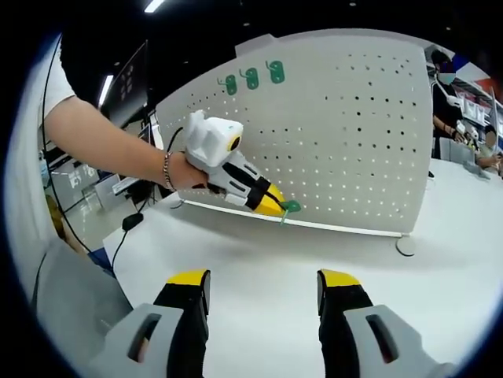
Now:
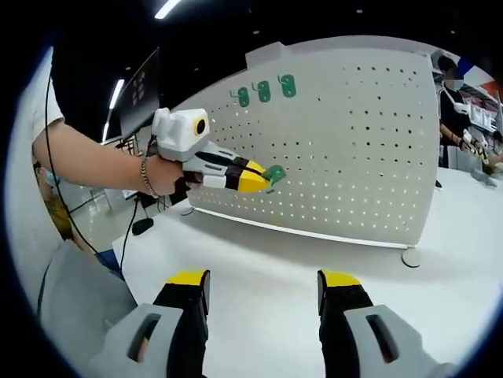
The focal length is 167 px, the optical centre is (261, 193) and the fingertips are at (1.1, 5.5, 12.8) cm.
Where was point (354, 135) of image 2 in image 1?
[345, 120]
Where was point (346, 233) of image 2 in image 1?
[339, 221]
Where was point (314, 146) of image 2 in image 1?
[304, 132]
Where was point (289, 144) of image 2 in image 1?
[278, 131]
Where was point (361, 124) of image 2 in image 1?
[352, 110]
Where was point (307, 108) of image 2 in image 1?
[296, 94]
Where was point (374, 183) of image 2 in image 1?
[366, 170]
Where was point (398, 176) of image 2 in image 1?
[391, 163]
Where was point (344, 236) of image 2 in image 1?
[337, 225]
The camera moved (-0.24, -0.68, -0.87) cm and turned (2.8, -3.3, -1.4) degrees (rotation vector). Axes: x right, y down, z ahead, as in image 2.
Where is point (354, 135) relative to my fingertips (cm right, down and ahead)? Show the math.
In image 1: (345, 120)
Lens distortion: too large to triangulate
Depth by eye ≈ 23.2 cm
Right of the camera ≈ 15.5 cm
Down from the camera ≈ -9.7 cm
From the fingertips = (right, down, depth) - fingertips = (15.5, -9.7, 23.2) - (1.1, 5.5, 12.8) = (14.4, -15.2, 10.4) cm
Would the fingertips close on that exact spot? no
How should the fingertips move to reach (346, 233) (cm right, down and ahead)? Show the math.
In image 1: (339, 221)
Lens distortion: too large to triangulate
Depth by eye ≈ 31.1 cm
Right of the camera ≈ 17.9 cm
Down from the camera ≈ 8.3 cm
From the fingertips = (right, down, depth) - fingertips = (17.9, 8.3, 31.1) - (1.1, 5.5, 12.8) = (16.8, 2.8, 18.3) cm
Would the fingertips close on that exact spot? no
